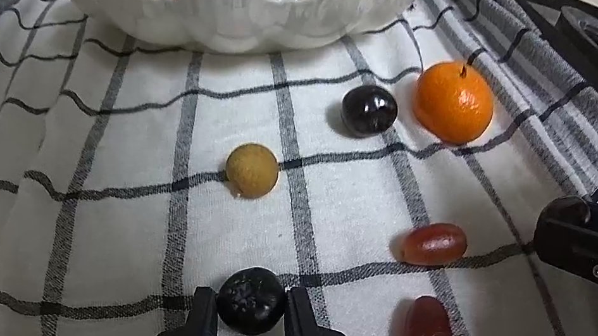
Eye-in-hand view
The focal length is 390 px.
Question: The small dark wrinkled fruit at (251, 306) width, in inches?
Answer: 0.9 inches

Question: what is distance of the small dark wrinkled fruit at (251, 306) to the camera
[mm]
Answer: 114 millimetres

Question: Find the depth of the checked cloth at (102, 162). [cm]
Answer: 18.2 centimetres

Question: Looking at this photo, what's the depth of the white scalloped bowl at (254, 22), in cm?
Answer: 17.9 centimetres

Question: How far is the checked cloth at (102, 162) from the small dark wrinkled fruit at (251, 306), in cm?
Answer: 11.2 centimetres

